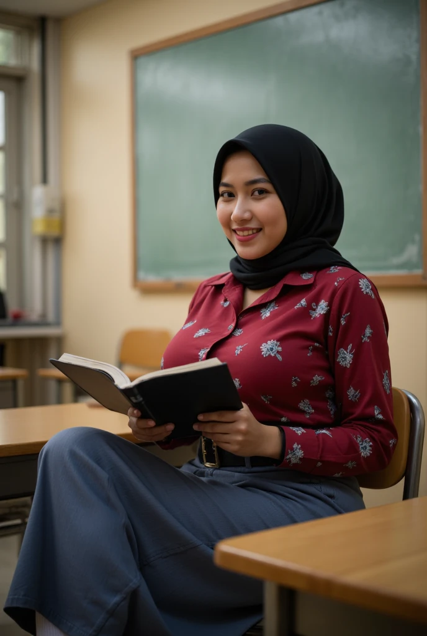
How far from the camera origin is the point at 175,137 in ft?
13.7

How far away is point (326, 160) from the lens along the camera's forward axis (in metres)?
1.74

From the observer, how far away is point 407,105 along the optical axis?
294cm

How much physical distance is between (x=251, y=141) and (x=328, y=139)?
1.78m

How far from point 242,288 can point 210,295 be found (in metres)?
0.11

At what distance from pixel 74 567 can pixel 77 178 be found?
4142 millimetres

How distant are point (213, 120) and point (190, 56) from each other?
0.44 metres

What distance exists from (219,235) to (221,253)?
97mm

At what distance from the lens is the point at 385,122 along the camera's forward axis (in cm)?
304

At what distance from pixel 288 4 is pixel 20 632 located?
9.45 ft

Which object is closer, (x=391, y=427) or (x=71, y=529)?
(x=71, y=529)

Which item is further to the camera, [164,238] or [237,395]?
[164,238]

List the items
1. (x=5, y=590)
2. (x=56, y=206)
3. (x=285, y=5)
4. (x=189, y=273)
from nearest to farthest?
(x=5, y=590)
(x=285, y=5)
(x=189, y=273)
(x=56, y=206)

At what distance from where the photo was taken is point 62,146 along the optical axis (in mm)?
5152

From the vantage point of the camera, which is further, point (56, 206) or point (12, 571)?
point (56, 206)

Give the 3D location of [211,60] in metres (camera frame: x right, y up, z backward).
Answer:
(-0.01, 1.39, -3.93)

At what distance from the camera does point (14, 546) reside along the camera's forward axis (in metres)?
3.18

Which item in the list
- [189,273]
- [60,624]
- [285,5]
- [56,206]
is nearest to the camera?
[60,624]

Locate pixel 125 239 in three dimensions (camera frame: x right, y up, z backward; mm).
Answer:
(-553, 495, -4590)

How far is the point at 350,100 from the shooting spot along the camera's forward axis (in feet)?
10.5

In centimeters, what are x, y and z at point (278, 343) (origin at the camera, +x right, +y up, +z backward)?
(13, -5, -147)

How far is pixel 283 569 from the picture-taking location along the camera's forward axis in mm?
743

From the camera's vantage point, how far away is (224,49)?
151 inches
